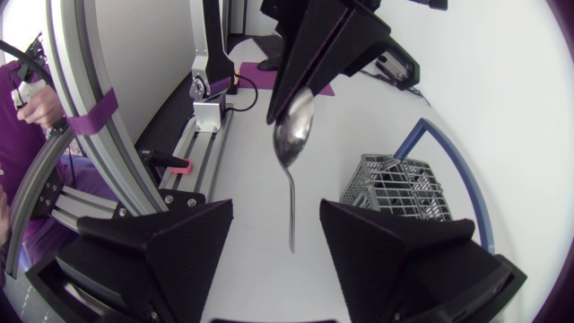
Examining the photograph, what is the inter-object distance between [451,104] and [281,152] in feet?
3.211

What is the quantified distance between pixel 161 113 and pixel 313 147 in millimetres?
1663

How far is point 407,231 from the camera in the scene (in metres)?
0.046

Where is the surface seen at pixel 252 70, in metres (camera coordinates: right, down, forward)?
(-0.105, -0.322, 0.763)

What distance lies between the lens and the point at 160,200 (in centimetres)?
18.7

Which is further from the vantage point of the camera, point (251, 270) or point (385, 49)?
point (251, 270)

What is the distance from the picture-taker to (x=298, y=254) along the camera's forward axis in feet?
0.959

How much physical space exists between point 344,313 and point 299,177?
272 millimetres

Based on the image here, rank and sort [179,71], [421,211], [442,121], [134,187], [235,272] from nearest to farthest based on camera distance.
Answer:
[134,187] < [421,211] < [235,272] < [442,121] < [179,71]

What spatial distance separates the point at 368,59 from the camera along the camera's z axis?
0.125 m

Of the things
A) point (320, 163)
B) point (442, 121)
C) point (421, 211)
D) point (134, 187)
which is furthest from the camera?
point (442, 121)

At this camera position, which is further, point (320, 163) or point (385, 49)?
point (320, 163)

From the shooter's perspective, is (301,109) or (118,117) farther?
(118,117)

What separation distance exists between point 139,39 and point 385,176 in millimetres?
1630

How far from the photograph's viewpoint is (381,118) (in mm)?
616

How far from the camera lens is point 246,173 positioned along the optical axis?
0.400 m

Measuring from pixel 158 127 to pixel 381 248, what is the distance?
5.840ft

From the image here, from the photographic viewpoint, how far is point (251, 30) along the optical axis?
378.7 centimetres

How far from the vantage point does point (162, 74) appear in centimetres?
156.1

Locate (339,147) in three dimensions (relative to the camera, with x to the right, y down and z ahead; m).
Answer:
(0.148, -0.009, 0.485)

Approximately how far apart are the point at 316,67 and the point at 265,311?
29.8 centimetres

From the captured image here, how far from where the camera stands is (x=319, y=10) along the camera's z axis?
3.33 inches

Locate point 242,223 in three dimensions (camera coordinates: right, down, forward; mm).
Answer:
(-60, 121, 321)
